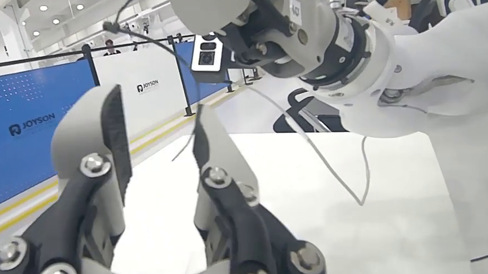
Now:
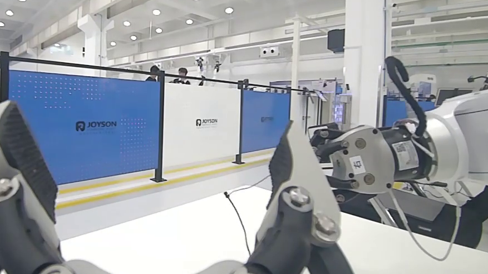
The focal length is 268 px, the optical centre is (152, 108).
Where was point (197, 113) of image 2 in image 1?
[136, 79]
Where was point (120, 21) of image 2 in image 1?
[35, 8]
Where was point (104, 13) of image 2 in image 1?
[15, 3]
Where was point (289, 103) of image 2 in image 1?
hidden
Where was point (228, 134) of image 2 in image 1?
[172, 91]
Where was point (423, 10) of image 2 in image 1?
out of view
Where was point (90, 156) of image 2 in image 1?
[39, 156]
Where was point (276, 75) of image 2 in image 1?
hidden
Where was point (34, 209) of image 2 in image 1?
on the gripper
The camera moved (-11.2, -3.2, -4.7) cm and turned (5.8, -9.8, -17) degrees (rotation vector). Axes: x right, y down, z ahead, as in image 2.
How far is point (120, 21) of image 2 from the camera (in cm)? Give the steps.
Same point in image 1: (35, 8)
Lens distortion: small
Corrected for the turn = (35, 8) rotated by (-5.8, 9.8, 17) degrees = (116, 21)
Disparity in x = 116 - 120 = -4 px, too small to triangulate
Depth ≈ 726.5 cm
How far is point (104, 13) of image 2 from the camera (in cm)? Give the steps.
Same point in image 1: (15, 3)
Lens distortion: small
Corrected for the turn = (15, 3) rotated by (-5.8, 9.8, 17) degrees = (101, 13)
Disparity in x = 101 - 104 = -3 px, too small to triangulate
Depth ≈ 691.4 cm
